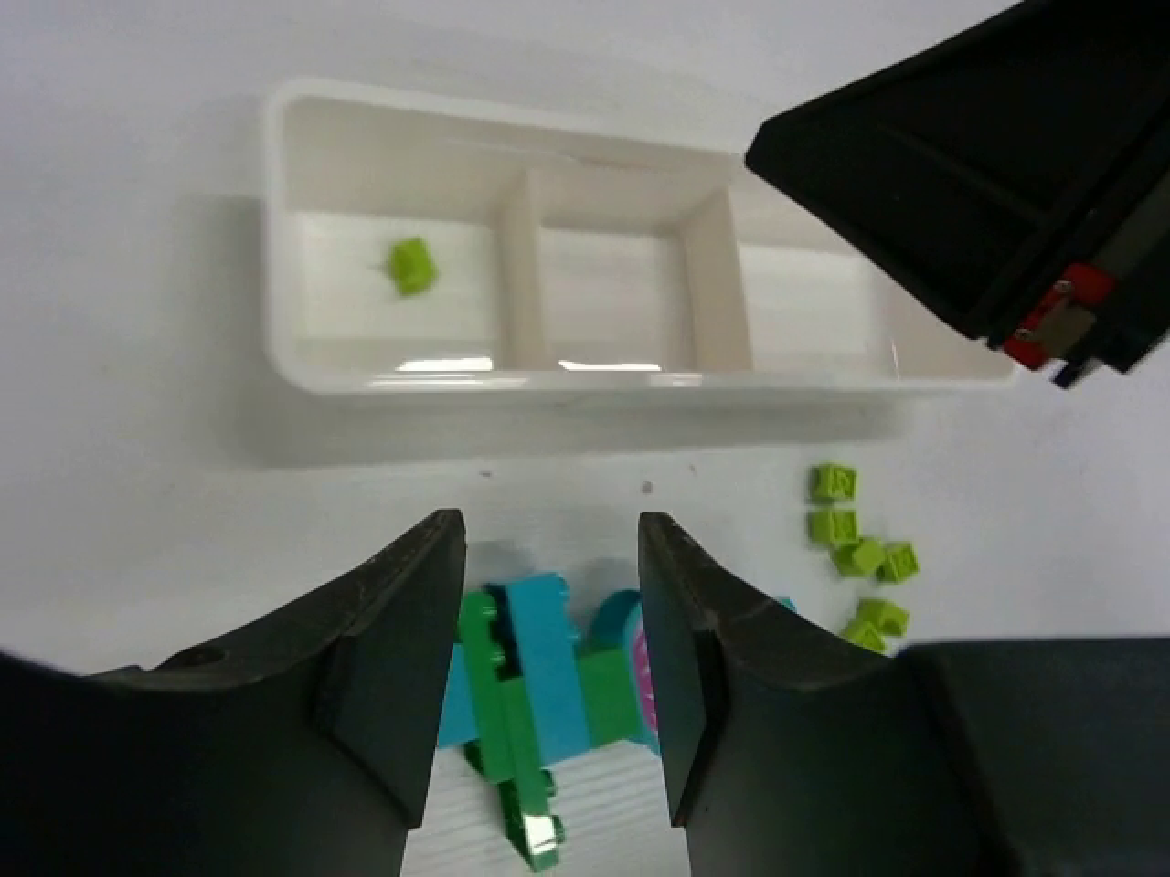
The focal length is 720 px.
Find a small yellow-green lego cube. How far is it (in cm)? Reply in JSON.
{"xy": [830, 525], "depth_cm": 32.4}
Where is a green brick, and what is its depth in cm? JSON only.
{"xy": [607, 689], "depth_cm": 25.3}
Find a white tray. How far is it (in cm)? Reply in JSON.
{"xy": [611, 260], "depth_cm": 31.1}
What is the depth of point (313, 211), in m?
0.265
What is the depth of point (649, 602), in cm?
12.7
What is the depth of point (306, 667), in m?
0.069
